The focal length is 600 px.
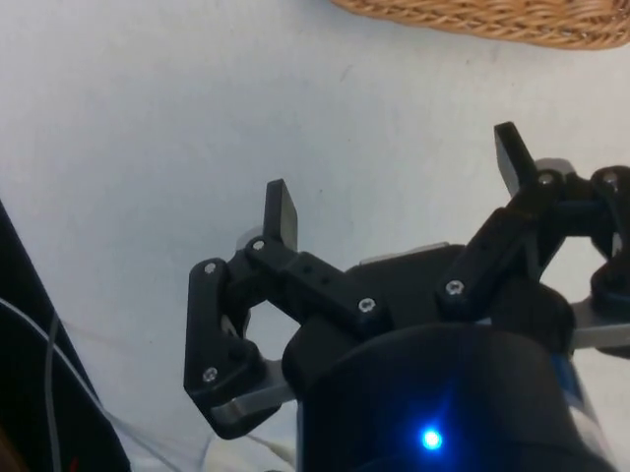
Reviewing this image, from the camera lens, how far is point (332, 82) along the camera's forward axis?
1.376 ft

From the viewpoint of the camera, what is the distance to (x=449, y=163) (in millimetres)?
451

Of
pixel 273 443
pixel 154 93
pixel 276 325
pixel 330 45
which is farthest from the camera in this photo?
pixel 273 443

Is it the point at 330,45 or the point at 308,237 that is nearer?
the point at 330,45

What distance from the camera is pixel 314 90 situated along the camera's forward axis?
42.5 centimetres

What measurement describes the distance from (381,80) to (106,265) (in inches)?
12.25

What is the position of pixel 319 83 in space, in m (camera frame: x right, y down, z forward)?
(0.002, -0.115, 0.421)

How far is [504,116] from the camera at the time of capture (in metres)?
0.423

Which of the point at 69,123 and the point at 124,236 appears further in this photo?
the point at 124,236

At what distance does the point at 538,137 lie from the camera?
0.430 meters

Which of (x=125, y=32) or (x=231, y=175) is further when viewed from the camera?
(x=231, y=175)

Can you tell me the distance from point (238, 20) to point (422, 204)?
0.641 ft

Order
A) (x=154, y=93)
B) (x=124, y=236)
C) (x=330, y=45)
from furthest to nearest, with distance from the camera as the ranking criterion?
1. (x=124, y=236)
2. (x=154, y=93)
3. (x=330, y=45)

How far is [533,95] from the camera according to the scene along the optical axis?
0.411 metres

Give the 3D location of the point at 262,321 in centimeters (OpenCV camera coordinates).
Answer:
(-5.3, 7.3, 58.7)

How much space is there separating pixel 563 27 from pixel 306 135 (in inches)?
7.61

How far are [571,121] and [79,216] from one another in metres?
0.404

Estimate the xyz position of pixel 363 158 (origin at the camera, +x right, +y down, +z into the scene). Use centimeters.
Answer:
(3.6, -6.7, 45.7)

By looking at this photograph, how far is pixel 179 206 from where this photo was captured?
1.663ft

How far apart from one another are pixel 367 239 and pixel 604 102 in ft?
0.664

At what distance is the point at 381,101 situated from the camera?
1.394 feet

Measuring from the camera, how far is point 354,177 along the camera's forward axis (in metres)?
0.468

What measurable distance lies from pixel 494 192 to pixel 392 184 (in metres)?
0.078
